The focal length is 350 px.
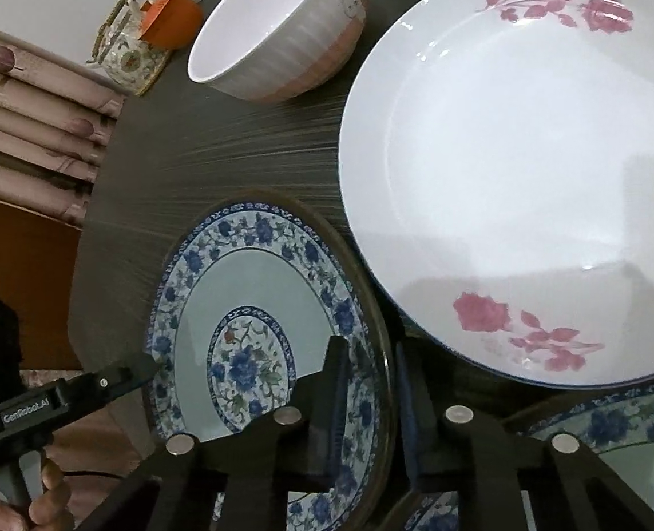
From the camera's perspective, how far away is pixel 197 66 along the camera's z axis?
175 mm

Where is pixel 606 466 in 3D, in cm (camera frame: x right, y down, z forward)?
(5.8, 4.5, 4.9)

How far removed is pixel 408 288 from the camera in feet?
0.348

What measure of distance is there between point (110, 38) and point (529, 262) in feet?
1.810

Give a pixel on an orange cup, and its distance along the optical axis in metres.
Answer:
(175, 20), 0.323 metres

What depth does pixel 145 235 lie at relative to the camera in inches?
11.70

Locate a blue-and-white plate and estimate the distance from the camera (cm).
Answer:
[250, 355], 17.2 cm

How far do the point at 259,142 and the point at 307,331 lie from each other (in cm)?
12.6

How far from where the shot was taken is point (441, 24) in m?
0.119

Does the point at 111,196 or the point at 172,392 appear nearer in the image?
the point at 172,392

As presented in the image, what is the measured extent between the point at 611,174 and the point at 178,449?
0.148 metres

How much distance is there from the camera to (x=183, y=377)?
205 mm

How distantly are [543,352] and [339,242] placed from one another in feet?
0.261

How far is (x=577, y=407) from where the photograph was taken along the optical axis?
0.076 m

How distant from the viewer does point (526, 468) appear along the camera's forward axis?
5.9 cm

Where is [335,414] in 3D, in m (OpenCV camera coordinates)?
(0.001, 0.038, 0.085)

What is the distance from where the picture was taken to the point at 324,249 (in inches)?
5.44

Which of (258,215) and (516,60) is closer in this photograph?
(516,60)

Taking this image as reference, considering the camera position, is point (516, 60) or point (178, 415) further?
point (178, 415)
